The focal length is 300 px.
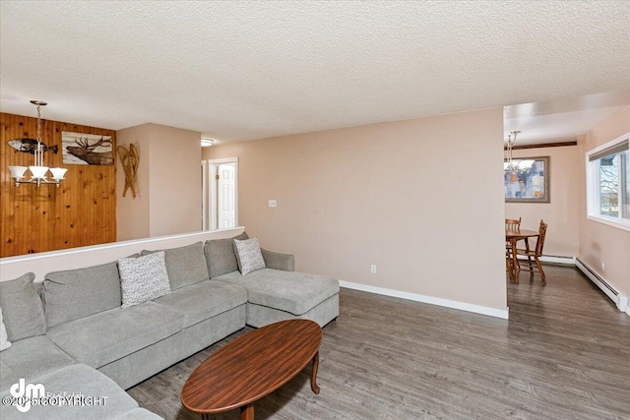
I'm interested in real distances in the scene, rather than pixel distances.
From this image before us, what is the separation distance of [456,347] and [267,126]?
3.67 meters

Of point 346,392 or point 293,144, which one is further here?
point 293,144

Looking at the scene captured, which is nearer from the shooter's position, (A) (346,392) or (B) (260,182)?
(A) (346,392)

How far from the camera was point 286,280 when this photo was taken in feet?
10.9

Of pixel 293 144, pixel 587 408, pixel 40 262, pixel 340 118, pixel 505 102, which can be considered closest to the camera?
pixel 587 408

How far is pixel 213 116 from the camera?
12.8ft

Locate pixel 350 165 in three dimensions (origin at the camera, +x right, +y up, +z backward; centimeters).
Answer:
(54, 67, -455)

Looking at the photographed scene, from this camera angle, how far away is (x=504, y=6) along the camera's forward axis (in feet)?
5.32

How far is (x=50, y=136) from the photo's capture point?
159 inches

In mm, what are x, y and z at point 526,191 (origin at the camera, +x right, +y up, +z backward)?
(4459, 395, -6352)

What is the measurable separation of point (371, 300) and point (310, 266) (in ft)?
4.20

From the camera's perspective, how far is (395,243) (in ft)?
13.9

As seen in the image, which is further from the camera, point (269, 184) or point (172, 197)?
point (269, 184)

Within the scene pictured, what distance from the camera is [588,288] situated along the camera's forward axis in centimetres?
446

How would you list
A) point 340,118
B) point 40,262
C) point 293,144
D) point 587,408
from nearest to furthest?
point 587,408, point 40,262, point 340,118, point 293,144

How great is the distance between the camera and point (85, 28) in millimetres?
1820

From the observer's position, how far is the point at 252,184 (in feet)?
18.5

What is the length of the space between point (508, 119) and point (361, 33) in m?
3.37

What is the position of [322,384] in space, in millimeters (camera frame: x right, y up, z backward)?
(56, -1318, -2275)

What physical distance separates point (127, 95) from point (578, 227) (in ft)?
25.3

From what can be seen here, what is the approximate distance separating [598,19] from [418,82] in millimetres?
1198

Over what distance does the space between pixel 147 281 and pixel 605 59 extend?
4152 mm

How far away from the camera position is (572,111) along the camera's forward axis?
387cm
